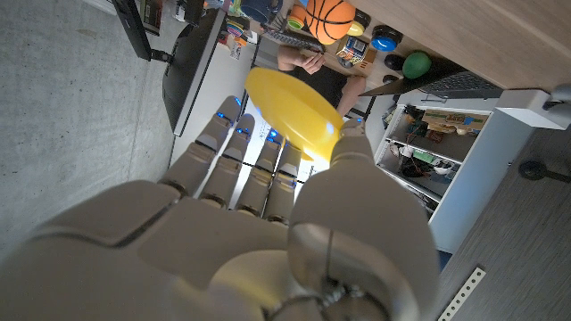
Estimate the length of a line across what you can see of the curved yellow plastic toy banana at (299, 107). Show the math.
Actual size ~ 3.6 cm
Endpoints: (276, 130), (316, 91)
Apparent size = sqrt((316 - 276)**2 + (130 - 91)**2) = 56 px
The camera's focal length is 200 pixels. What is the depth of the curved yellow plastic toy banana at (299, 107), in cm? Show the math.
Depth = focal length * actual size / apparent size = 200 * 3.6 / 56 = 12.9 cm
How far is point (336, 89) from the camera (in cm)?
120.5
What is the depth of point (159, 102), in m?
1.580
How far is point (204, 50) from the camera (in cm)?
57.2
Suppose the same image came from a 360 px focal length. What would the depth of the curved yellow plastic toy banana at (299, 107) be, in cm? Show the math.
Depth = focal length * actual size / apparent size = 360 * 3.6 / 56 = 23.1 cm
